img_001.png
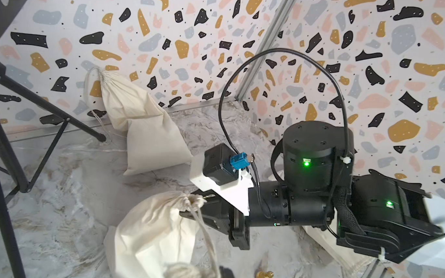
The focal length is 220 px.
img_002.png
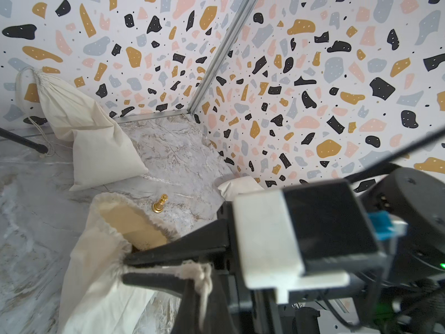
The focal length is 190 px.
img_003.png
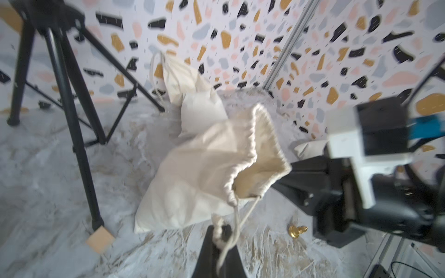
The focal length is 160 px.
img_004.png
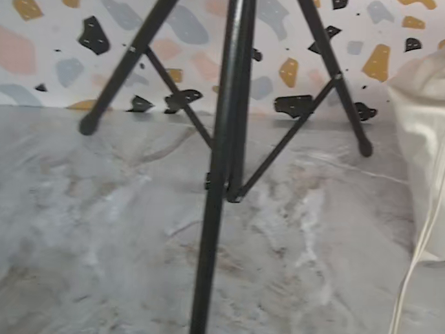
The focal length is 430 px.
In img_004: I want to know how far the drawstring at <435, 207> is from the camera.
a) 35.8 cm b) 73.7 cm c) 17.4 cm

a) 35.8 cm

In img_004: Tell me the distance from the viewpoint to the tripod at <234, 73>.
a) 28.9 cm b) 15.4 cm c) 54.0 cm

a) 28.9 cm

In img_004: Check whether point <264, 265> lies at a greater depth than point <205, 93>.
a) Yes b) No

b) No

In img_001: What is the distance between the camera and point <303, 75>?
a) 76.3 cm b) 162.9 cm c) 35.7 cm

a) 76.3 cm

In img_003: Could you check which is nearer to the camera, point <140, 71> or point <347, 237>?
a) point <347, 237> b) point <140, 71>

a) point <347, 237>

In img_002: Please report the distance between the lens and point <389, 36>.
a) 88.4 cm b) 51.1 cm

b) 51.1 cm

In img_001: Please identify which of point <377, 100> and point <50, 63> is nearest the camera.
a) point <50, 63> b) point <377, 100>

a) point <50, 63>

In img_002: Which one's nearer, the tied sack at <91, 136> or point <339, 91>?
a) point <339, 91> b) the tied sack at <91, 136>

b) the tied sack at <91, 136>

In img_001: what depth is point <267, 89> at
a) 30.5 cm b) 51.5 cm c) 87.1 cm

c) 87.1 cm

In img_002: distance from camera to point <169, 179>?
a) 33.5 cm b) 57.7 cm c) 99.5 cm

b) 57.7 cm

